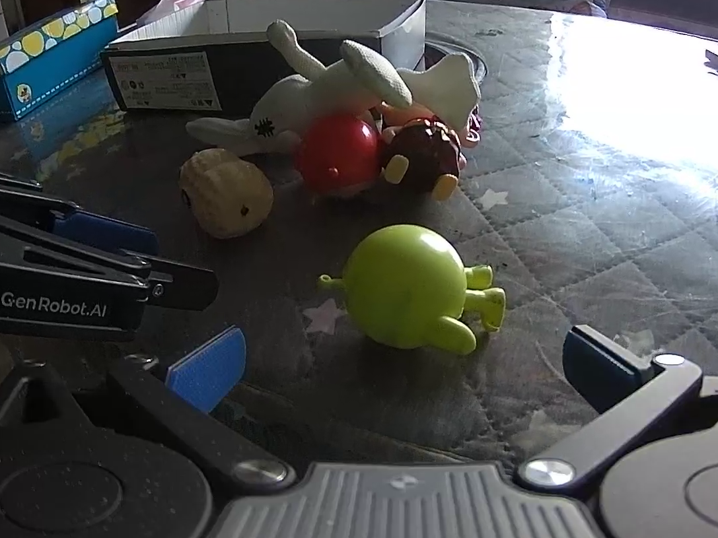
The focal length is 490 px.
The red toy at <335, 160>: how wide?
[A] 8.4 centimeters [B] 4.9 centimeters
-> B
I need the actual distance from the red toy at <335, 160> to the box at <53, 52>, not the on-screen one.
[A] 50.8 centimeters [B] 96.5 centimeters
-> A
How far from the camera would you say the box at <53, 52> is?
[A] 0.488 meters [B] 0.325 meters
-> A
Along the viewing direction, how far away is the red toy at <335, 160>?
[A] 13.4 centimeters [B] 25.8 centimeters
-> B
